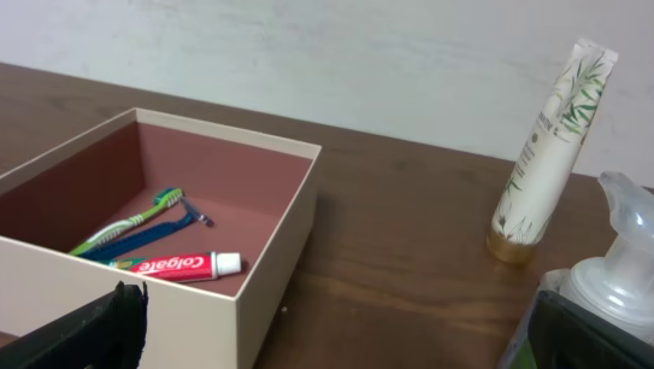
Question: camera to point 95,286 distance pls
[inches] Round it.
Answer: 8 inches

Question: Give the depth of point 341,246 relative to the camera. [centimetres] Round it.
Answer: 38 centimetres

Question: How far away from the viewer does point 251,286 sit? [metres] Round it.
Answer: 0.21 metres

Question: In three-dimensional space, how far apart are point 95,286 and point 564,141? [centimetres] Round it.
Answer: 34 centimetres

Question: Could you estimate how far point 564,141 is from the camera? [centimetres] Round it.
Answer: 31 centimetres

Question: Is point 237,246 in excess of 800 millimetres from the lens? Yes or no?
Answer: no

